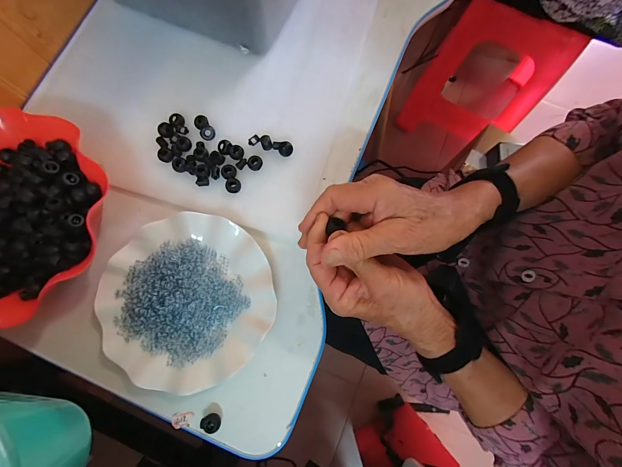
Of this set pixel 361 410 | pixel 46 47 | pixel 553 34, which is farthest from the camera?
pixel 361 410

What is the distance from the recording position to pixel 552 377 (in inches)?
9.42

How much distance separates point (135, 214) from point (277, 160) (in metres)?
0.187

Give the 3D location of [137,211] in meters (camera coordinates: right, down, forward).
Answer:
(-0.215, -0.027, 0.358)

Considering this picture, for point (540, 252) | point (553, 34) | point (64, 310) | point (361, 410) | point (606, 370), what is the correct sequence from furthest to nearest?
1. point (361, 410)
2. point (553, 34)
3. point (64, 310)
4. point (540, 252)
5. point (606, 370)

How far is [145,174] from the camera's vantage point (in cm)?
36.0

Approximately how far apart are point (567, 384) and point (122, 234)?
1.528 feet

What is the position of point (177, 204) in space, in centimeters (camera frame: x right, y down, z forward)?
(-16.0, -3.4, 34.8)

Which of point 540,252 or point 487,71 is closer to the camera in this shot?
point 540,252

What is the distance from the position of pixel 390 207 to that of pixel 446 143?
900 millimetres

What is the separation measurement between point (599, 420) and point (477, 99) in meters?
1.241

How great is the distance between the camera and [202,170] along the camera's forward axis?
0.346 m

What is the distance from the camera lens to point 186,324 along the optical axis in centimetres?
31.3

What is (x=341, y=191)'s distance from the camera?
239mm

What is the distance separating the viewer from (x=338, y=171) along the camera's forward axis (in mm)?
365

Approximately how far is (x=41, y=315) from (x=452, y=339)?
436mm

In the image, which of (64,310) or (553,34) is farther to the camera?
(553,34)

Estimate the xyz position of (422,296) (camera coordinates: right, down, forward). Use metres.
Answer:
(0.092, 0.052, 0.239)

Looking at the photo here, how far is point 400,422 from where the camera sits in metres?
0.793

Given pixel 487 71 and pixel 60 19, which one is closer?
pixel 60 19

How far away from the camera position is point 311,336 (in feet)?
1.063

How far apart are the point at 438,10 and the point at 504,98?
938 mm

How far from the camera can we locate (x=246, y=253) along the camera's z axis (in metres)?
0.327
